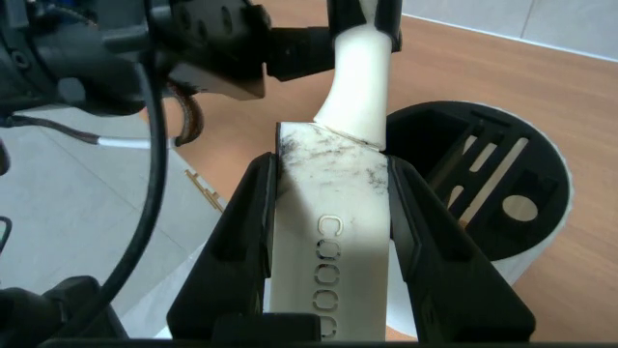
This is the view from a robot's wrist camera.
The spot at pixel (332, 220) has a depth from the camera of 5 inches.
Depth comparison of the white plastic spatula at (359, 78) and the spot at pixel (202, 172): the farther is the spot at pixel (202, 172).
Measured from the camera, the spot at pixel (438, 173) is 9 inches away.
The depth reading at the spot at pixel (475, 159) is 10 inches.
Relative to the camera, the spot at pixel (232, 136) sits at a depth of 25 inches.
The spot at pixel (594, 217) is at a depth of 16 inches.
